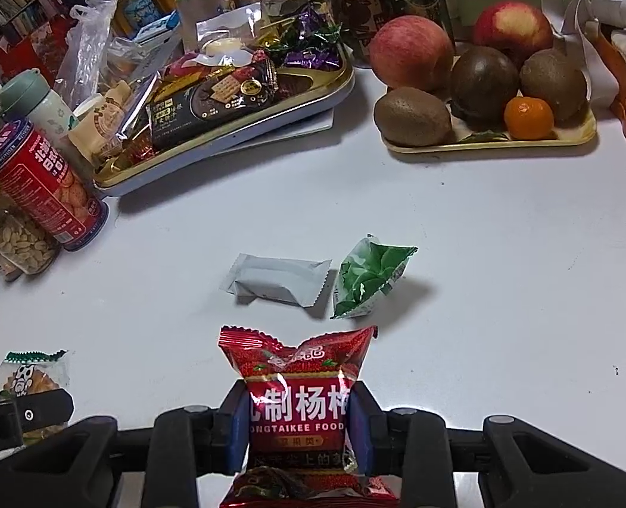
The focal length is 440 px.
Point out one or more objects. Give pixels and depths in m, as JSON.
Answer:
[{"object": "soft red foil pouch", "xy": [299, 405], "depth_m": 0.125}]

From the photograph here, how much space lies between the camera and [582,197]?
0.936ft

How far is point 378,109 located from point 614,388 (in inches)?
10.62

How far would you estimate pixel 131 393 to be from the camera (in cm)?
32.0

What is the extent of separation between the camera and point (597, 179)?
0.289 metres

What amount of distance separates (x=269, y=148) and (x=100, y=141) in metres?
0.200

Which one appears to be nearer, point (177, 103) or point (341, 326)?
point (341, 326)

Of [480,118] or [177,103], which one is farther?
[177,103]

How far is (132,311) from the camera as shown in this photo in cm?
37.4

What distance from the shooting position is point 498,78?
0.318 m

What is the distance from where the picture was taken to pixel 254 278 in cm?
31.6

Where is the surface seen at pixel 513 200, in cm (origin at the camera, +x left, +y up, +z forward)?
(-14.8, 4.2, 30.6)

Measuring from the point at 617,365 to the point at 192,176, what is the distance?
42.5cm

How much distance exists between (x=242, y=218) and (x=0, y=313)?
362 mm

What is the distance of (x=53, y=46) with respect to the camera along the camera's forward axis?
2.185 metres

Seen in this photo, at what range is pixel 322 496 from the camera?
0.114m

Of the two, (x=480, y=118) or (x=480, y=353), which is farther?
(x=480, y=118)

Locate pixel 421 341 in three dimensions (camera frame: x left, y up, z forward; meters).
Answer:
(-0.068, -0.054, 0.267)
